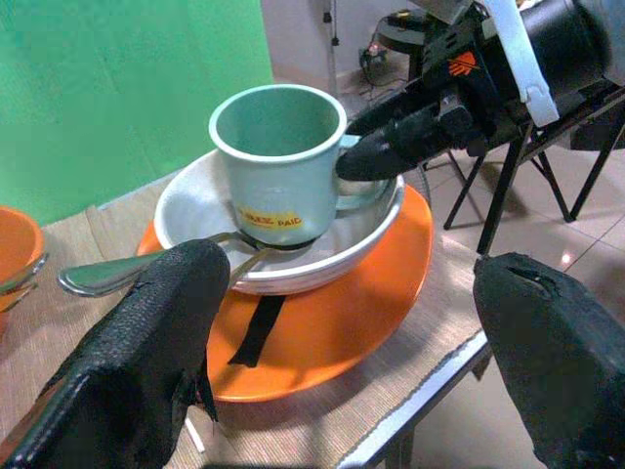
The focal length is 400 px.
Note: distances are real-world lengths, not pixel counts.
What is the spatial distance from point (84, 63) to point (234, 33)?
0.464 feet

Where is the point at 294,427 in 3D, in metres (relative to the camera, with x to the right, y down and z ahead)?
(-0.011, 0.102, 0.208)

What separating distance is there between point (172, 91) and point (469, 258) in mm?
306

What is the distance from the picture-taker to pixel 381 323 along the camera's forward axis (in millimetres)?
234

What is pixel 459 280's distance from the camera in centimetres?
26.6

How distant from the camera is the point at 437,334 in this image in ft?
0.78

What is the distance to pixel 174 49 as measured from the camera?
1.193 feet

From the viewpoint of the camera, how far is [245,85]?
428 mm

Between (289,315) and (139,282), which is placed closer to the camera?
(139,282)

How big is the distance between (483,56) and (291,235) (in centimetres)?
14.4

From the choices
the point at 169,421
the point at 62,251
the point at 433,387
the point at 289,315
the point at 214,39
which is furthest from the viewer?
the point at 214,39

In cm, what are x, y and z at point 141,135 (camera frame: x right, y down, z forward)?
(-16.7, -9.4, 38.1)

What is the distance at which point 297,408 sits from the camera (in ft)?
0.70

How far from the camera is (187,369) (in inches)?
2.98

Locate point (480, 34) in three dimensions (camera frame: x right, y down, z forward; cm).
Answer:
(7.2, -8.7, 17.4)

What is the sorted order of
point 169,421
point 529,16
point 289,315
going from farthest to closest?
point 289,315, point 529,16, point 169,421

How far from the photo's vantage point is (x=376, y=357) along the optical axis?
0.23 meters

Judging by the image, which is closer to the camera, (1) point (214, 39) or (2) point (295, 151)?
(2) point (295, 151)

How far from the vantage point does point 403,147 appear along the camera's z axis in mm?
193

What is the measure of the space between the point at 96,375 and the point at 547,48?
19.4 centimetres

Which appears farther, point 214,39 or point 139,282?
point 214,39

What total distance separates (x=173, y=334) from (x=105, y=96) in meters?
0.35

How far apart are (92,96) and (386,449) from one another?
1.148 ft
